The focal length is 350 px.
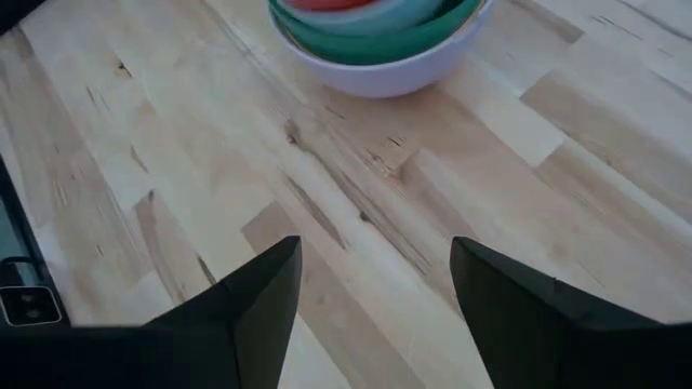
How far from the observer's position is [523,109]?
0.301 m

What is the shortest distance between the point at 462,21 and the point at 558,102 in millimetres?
128

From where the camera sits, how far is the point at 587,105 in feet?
0.950

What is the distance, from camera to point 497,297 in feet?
0.260

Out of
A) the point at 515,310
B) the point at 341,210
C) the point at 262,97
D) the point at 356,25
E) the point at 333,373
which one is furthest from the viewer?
the point at 262,97

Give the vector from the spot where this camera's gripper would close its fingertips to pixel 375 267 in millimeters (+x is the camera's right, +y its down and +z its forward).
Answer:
(14, 41, 180)

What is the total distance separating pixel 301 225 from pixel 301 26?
16.1 cm

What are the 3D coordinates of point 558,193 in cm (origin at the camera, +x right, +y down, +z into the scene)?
(16.7, -0.1, 27.4)

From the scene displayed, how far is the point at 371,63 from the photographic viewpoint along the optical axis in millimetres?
240

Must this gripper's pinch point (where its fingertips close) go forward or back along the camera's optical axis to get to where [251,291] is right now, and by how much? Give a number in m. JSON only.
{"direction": "back", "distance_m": 0.040}

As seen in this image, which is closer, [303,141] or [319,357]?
[319,357]

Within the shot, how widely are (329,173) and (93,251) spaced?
0.257 meters

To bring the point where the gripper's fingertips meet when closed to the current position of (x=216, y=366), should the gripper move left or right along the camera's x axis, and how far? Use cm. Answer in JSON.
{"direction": "left", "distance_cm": 2.9}

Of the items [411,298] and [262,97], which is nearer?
[411,298]

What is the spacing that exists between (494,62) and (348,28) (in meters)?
0.169

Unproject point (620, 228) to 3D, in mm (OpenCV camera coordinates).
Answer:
(203, 24, 257)

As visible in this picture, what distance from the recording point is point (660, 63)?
0.287 metres

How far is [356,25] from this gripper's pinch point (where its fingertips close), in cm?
16.4

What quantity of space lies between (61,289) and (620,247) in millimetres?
501

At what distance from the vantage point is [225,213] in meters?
0.335

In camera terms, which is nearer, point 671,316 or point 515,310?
point 515,310

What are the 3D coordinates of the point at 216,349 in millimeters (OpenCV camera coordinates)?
(-19, 23, 52)

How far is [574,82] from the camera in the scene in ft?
0.977

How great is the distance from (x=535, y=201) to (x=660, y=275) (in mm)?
92

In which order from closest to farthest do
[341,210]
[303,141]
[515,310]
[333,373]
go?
[515,310] < [333,373] < [341,210] < [303,141]

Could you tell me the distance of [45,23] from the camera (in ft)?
1.596

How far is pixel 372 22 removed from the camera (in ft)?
0.703
